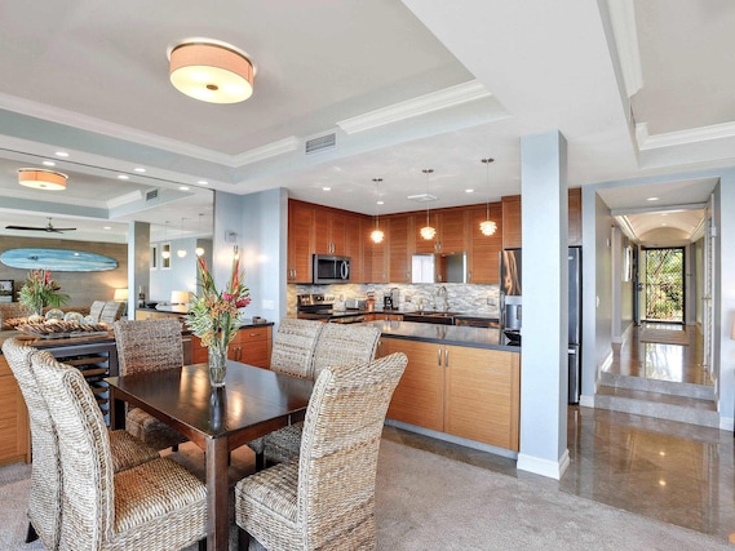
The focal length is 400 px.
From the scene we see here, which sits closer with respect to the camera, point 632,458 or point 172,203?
point 632,458

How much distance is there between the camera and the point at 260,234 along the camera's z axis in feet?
16.4

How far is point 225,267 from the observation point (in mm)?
5006

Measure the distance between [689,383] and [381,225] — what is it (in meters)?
4.59

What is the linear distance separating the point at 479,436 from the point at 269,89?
3.10 meters

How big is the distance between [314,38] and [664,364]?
20.8 feet

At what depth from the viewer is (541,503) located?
253 centimetres

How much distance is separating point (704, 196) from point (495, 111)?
3843 millimetres

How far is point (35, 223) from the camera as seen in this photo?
784cm

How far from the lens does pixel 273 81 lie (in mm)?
2722

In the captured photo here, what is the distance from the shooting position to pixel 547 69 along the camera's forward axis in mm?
2087

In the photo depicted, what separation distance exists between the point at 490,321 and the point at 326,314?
237 cm

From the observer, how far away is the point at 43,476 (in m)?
1.80

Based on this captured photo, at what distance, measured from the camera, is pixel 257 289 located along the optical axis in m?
5.06

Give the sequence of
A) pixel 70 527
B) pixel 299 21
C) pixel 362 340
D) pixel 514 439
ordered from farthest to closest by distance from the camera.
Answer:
pixel 514 439, pixel 362 340, pixel 299 21, pixel 70 527

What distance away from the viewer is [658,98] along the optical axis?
9.94 feet

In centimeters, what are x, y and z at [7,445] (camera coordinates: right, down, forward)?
(-256, 121, 277)

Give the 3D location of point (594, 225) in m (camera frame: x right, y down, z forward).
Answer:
(2.58, -0.57, 4.69)

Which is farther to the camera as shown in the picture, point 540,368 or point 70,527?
point 540,368

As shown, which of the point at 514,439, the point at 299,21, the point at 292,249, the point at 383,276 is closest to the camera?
the point at 299,21

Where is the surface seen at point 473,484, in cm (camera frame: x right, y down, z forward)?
(71, 141, 274)

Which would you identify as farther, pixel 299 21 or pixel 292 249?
pixel 292 249

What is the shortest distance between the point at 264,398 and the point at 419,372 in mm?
1796
